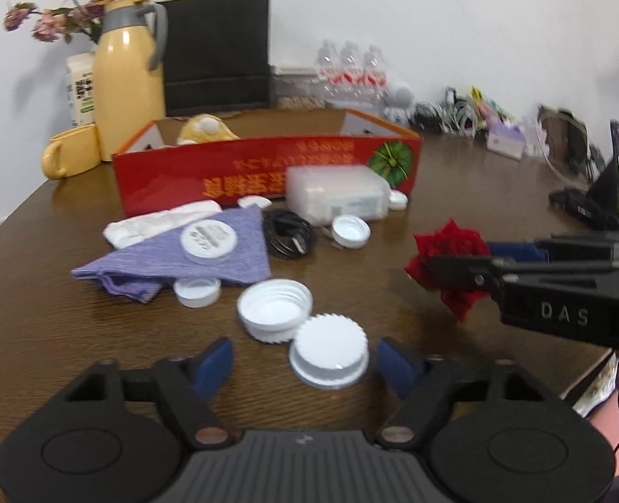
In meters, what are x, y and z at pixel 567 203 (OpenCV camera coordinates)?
(0.411, -0.081, 0.381)

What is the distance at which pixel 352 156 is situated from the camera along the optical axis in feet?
1.039

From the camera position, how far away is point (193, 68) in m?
0.562

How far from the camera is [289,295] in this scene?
17.9 centimetres

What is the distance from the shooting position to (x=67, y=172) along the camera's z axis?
1.418 ft

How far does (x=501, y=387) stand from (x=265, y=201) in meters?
0.262

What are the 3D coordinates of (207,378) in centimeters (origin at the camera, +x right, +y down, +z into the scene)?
(-3.7, 4.6, 10.5)

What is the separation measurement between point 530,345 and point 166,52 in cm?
74.9

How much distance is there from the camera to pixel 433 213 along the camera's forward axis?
32.5 centimetres

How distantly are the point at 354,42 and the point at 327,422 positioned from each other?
84.2cm

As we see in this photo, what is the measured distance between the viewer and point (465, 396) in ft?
0.272

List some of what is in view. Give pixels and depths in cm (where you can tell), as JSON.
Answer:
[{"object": "upturned white lid", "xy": [274, 308], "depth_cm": 17.1}, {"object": "round white disc", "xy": [208, 239], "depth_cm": 21.6}, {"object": "black USB cable", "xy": [289, 233]}, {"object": "purple cloth", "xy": [180, 257], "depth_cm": 20.9}, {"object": "clear plastic container", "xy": [335, 195]}, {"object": "white cloth", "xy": [154, 229]}]

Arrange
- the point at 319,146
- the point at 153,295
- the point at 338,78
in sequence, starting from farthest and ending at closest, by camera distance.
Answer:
the point at 338,78 → the point at 319,146 → the point at 153,295

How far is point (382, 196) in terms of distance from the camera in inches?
10.94

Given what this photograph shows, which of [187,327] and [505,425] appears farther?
[187,327]

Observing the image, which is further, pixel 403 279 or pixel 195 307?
pixel 403 279

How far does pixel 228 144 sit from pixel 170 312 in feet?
0.532

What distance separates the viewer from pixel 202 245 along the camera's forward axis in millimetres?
211
